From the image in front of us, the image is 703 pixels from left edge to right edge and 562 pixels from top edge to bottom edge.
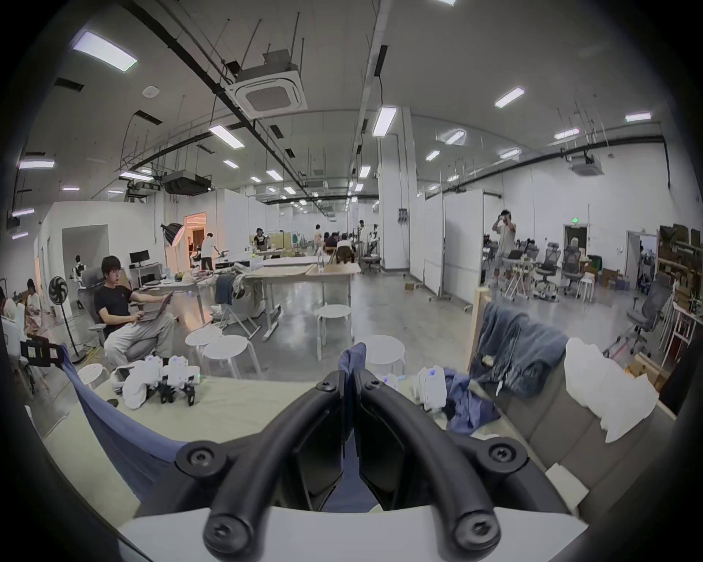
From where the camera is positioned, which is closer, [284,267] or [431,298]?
[284,267]

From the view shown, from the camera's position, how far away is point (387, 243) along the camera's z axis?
5714mm

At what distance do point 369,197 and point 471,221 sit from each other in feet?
14.425

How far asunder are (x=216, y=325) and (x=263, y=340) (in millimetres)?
888

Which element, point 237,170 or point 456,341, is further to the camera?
point 237,170

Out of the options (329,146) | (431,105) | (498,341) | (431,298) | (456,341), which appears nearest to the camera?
(498,341)

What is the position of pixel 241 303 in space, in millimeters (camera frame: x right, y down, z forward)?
(-1371, 269, 2344)

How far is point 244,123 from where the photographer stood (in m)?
3.053

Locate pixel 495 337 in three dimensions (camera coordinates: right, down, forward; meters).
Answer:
(0.513, 0.200, 0.611)

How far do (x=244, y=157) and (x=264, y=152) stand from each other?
0.775 meters

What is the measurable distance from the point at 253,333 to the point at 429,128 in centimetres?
729.5

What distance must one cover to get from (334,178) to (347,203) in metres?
1.165

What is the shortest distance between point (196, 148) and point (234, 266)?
6134mm

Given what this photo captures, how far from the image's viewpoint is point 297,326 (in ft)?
8.592

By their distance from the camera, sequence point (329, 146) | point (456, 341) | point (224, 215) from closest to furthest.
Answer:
point (456, 341) < point (224, 215) < point (329, 146)

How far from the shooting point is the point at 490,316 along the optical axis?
0.664m

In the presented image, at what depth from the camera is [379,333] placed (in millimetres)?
2353

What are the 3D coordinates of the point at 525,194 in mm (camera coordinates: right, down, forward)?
(5824, -2932, 4962)

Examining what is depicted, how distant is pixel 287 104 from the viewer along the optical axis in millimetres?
2335

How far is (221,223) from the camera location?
19.115 ft

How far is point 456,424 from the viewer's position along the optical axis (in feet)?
1.703

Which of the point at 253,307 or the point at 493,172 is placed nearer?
the point at 253,307

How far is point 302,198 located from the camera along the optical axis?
22.177 ft
